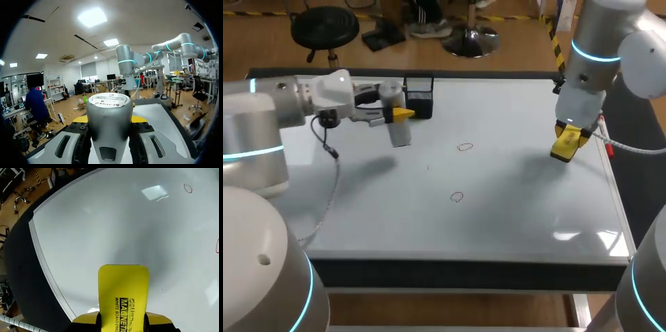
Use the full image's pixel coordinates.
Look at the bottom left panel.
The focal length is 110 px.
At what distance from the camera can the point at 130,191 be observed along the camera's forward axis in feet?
0.646

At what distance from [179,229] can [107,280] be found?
0.170m

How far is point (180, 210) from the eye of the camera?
0.179m

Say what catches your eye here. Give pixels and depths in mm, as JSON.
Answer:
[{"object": "yellow eraser", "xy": [124, 294], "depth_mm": 89}]

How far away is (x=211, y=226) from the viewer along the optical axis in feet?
0.539

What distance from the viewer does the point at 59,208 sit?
0.693ft

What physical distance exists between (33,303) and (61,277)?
113mm

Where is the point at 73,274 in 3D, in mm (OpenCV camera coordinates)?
(-65, 42, 181)

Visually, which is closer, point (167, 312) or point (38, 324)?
point (167, 312)

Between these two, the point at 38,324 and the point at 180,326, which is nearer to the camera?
the point at 180,326

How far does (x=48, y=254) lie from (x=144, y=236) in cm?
18.6

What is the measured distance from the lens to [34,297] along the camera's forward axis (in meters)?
0.185

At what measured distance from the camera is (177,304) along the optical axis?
0.489 feet

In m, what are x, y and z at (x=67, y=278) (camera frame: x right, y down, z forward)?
(-0.077, 0.048, 0.182)

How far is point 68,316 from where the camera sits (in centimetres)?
16.9

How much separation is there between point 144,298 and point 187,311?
148 millimetres

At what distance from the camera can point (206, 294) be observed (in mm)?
142
